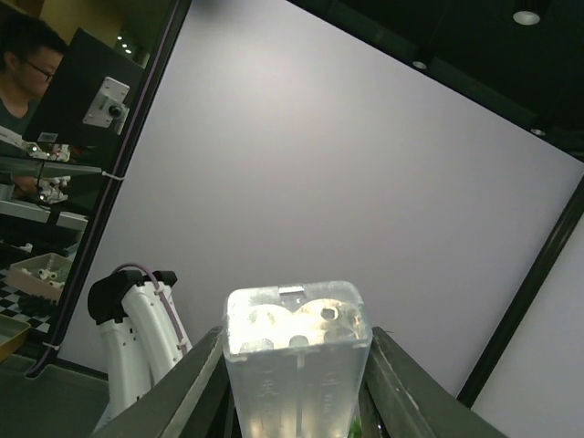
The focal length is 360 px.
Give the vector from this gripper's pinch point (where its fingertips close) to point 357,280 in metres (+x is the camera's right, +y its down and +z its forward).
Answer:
(0.159, 0.113, 0.759)

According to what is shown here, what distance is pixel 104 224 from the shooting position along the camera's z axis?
75.3 cm

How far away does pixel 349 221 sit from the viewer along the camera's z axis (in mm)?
817

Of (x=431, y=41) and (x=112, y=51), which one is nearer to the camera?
(x=112, y=51)

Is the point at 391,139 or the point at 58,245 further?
the point at 58,245

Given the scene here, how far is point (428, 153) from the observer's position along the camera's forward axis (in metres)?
0.810

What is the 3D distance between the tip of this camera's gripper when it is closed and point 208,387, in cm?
3.7

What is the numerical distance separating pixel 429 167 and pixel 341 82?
279 mm

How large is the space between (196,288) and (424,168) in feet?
1.933

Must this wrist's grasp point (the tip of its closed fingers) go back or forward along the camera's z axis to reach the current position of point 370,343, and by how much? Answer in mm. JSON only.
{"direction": "back", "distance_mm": 21}

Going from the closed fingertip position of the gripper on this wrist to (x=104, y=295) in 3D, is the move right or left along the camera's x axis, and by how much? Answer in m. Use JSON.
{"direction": "left", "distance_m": 0.295}

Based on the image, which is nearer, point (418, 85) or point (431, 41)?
point (418, 85)

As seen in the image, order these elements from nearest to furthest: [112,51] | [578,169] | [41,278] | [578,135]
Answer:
[112,51] < [578,169] < [41,278] < [578,135]

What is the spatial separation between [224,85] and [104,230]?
399 millimetres

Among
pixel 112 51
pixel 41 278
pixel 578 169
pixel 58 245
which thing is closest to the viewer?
pixel 112 51

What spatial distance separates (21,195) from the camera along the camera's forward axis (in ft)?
2.528

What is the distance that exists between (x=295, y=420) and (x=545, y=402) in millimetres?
961

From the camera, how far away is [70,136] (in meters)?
0.741

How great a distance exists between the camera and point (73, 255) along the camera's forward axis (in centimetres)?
118.9

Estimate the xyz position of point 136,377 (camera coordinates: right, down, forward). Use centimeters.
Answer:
(-23.8, 24.5, 54.6)

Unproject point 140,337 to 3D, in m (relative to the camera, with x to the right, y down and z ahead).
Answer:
(-0.221, 0.175, 0.524)

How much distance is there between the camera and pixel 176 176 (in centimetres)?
74.9

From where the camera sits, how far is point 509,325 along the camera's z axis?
91.6cm

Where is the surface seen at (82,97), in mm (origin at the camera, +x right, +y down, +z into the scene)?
(-415, -243, 704)

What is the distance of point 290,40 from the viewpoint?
0.719 m

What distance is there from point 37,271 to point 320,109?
0.935m

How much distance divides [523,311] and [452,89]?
591 millimetres
